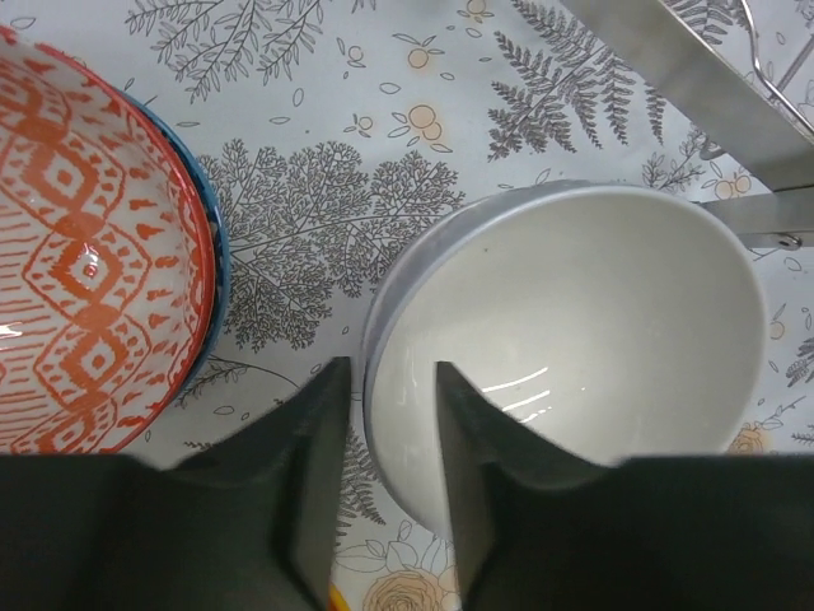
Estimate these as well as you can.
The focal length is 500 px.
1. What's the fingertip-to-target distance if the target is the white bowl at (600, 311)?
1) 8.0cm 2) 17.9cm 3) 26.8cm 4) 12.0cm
1
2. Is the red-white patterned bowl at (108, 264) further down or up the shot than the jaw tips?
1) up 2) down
1
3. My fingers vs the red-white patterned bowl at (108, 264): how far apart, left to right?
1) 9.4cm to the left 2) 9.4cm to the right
1
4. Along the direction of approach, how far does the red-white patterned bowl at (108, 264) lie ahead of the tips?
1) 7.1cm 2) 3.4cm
2
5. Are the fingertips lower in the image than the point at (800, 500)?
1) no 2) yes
1
